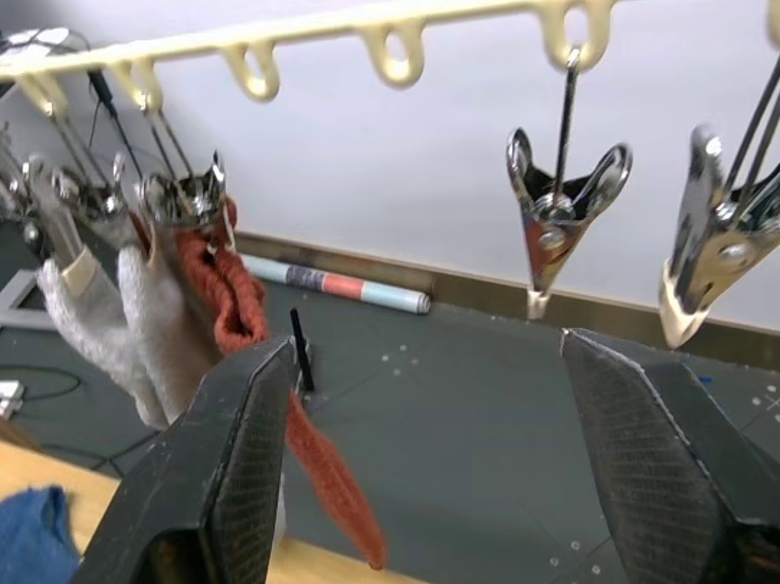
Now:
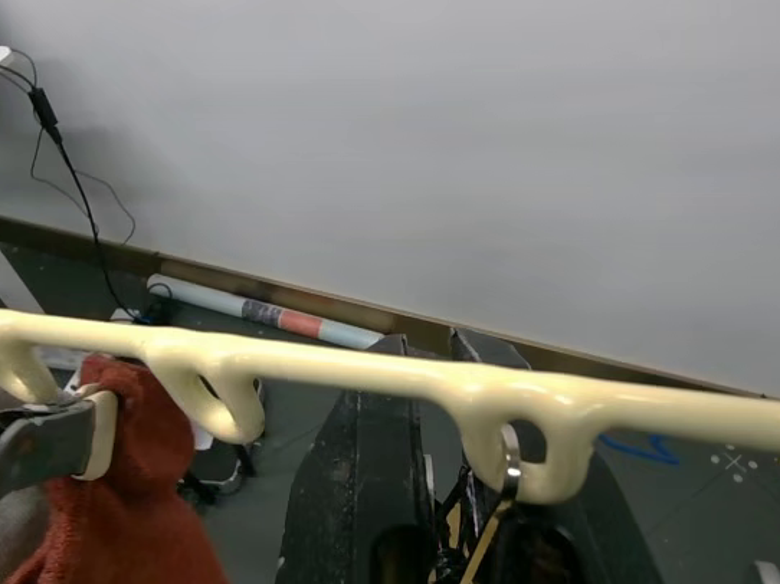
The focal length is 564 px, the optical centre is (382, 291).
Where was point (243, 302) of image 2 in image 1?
[288, 268]
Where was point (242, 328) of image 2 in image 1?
[286, 294]
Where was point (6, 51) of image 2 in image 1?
[65, 32]
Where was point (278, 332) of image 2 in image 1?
[321, 297]
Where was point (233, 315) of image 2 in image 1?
[278, 281]
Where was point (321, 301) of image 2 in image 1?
[363, 263]
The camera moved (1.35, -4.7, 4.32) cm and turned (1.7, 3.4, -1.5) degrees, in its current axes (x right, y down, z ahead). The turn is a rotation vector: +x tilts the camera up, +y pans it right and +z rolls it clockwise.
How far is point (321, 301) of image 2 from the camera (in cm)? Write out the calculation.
In image 1: (363, 263)
Lens distortion: small
With the camera's turn undone = (363, 263) rotated by (-1.7, -3.4, 1.5) degrees = (330, 279)
Disparity in y = 279 - 301 = -22 px
Pixels from centre = 279 - 291 = -12 px
Depth = (focal length * move down - pixels from centre * move ahead) / disparity = (564 * (-4.7) - (-12) * 4.32) / (-22) = (-2650.8 - (-51.84)) / (-22) = -2598.96 / (-22) = 118.1 cm
